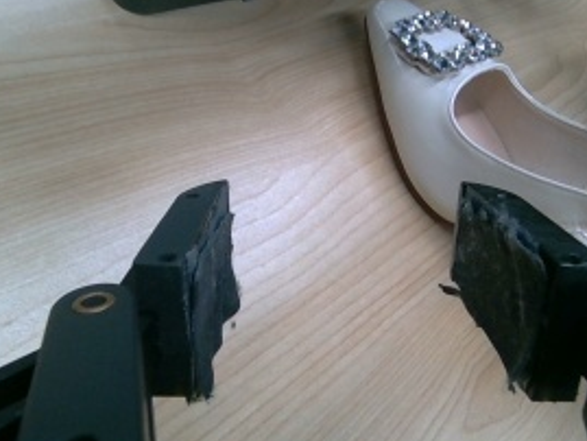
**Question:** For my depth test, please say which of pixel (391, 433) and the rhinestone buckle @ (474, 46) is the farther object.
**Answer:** The rhinestone buckle @ (474, 46)

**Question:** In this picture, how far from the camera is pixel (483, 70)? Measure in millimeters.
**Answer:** 225mm

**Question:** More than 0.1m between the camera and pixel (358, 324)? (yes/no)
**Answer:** Yes

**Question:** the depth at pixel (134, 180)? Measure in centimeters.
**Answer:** 17.7cm

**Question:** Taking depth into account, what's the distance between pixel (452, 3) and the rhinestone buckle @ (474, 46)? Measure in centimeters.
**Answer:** 12.8cm

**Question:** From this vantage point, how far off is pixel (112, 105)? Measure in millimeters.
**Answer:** 187mm

